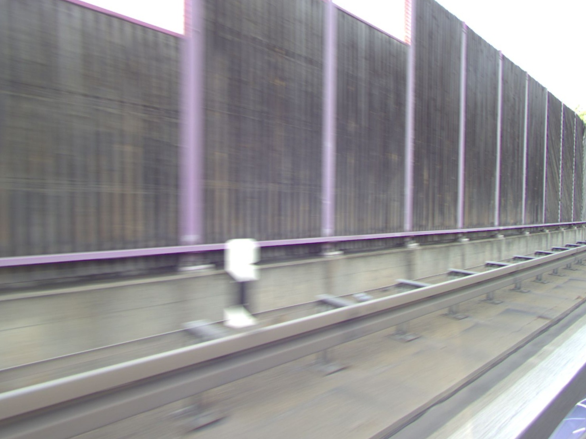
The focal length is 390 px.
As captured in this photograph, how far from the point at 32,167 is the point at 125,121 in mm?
801

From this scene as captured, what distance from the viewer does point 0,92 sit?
8.67 feet

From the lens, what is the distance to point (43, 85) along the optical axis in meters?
2.84

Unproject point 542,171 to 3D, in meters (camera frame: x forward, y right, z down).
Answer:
(11.62, 7.13, -1.33)

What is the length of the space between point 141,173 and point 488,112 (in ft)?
25.9

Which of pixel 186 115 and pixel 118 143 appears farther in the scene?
pixel 186 115

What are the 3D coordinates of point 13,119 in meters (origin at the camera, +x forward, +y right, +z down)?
(2.71, -2.00, -0.69)

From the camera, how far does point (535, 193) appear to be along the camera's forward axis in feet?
36.8

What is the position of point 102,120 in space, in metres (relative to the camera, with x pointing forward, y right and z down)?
(3.14, -1.56, -0.78)

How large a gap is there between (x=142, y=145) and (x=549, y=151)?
12.7m

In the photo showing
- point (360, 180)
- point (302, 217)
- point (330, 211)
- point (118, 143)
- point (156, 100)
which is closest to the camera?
point (118, 143)

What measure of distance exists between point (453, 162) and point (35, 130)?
6.85 metres

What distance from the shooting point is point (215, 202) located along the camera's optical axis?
3899 mm

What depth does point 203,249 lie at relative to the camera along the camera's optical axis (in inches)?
148

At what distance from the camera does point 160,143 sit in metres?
3.54

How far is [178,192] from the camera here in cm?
365

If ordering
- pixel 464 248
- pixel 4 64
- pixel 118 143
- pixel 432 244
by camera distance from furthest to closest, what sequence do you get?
1. pixel 464 248
2. pixel 432 244
3. pixel 118 143
4. pixel 4 64

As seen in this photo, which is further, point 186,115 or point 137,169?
point 186,115

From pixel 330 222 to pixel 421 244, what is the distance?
7.72 feet

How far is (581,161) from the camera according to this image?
15.2 m

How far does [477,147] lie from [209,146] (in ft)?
21.3

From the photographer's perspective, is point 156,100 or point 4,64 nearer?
point 4,64

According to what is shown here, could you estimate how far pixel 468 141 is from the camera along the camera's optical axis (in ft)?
26.3
